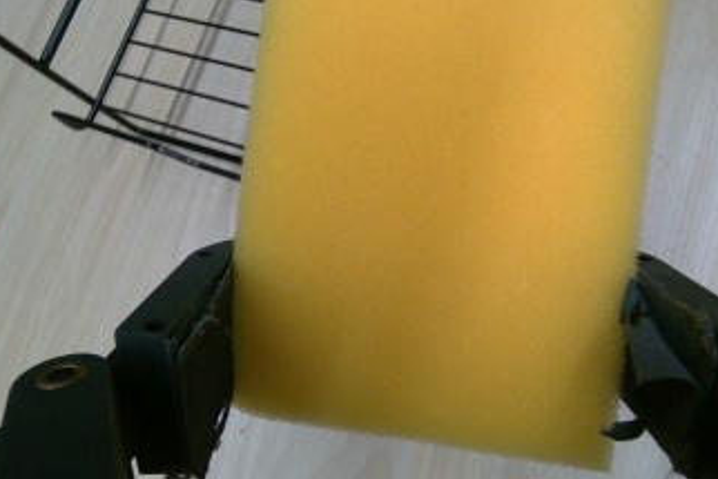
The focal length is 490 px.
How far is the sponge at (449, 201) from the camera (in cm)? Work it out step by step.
Physical span ≈ 6.8 cm
Endpoints: (243, 175), (637, 225)
Apparent span = √((637 − 243)² + (225 − 175)²) = 397 px
Depth = focal length × physical span / apparent span = 490 × 6.8 / 397 = 8.4 cm
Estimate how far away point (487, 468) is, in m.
0.201
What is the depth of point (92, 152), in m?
0.268
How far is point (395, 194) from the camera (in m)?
0.081
